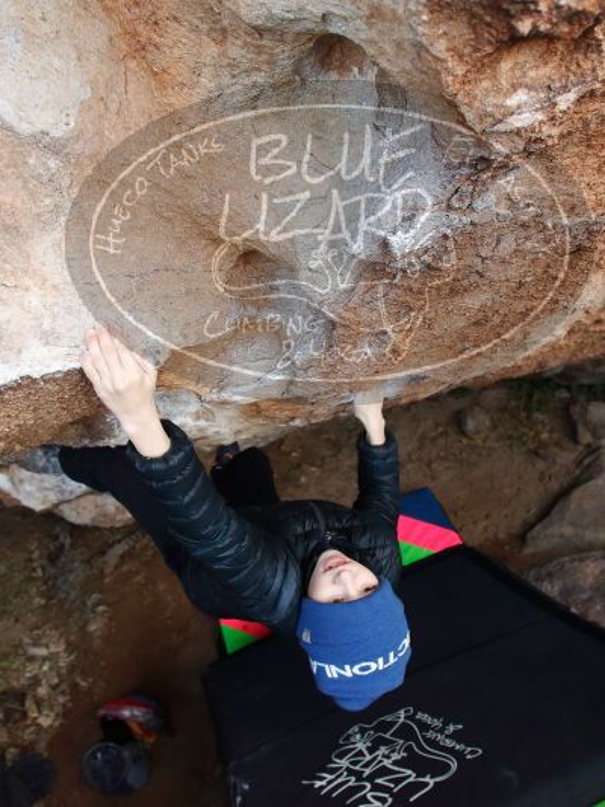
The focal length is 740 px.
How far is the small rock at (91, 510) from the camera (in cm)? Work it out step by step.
Endpoints: (50, 508), (132, 518)
True span ≈ 33.8 cm
Apparent span = √((132 − 50)² + (518 − 508)²) = 83 px
Distance = focal length × true span ÷ apparent span = 740 × 33.8 ÷ 83 = 301.3 cm
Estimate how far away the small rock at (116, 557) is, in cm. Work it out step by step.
Endpoints: (127, 539), (104, 573)
True span ≈ 18.0 cm
Apparent span = √((127 − 104)² + (573 − 539)²) = 41 px
Distance = focal length × true span ÷ apparent span = 740 × 18.0 ÷ 41 = 324.9 cm
